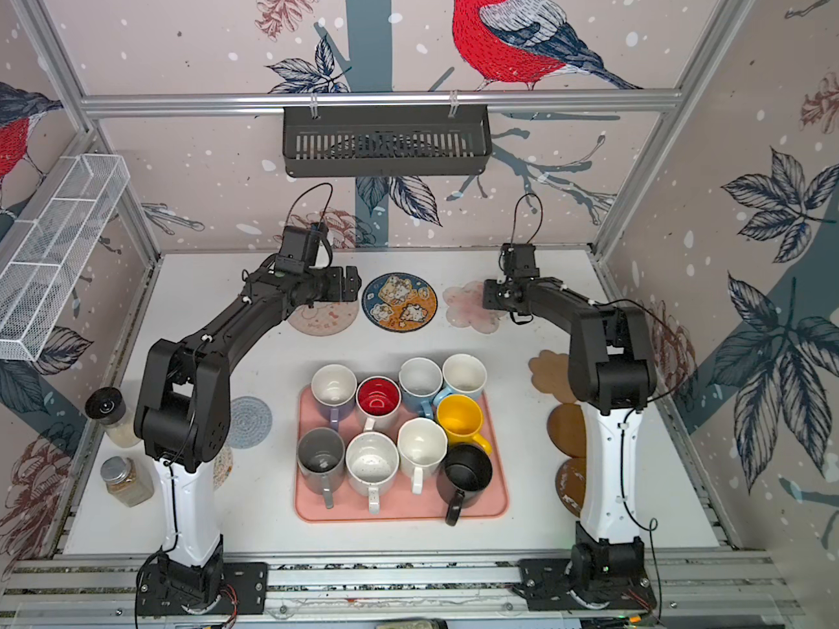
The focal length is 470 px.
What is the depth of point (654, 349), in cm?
106.2
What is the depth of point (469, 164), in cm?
94.6
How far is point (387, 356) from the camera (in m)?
1.036
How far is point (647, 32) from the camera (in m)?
0.876
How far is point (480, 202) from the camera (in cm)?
117.3
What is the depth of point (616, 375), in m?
0.626
